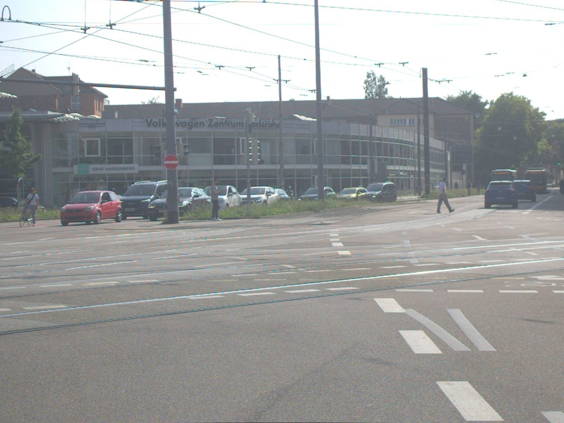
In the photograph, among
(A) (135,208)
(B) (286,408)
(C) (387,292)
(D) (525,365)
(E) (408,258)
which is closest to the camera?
(B) (286,408)

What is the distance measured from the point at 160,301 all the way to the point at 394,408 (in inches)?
293

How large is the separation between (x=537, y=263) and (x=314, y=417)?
44.6 ft

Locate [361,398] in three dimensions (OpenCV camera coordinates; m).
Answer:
(0.58, 1.36, 8.83)

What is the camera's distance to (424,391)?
9051 mm

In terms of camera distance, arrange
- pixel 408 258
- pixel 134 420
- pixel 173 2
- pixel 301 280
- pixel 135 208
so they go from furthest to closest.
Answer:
pixel 135 208 → pixel 173 2 → pixel 408 258 → pixel 301 280 → pixel 134 420

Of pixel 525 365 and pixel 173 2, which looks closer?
pixel 525 365

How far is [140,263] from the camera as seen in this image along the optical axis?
23.2 metres

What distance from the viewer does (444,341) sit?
11.9m

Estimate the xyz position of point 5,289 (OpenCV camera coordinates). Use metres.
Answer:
(-4.01, 1.13, 17.53)

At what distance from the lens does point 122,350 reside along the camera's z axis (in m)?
11.1

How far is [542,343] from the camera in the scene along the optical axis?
11.7 meters

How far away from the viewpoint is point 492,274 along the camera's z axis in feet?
61.8

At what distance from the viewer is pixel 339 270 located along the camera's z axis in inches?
802

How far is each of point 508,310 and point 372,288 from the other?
3182mm

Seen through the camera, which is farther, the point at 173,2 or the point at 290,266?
the point at 173,2

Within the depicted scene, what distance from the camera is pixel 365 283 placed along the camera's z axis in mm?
17400

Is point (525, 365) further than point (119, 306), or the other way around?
point (119, 306)

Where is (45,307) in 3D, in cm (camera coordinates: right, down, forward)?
(-292, 118, 1491)

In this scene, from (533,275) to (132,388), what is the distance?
10.8m

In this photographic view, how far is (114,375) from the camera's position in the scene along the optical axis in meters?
9.74

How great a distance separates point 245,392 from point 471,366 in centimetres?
223

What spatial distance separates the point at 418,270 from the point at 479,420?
1200cm
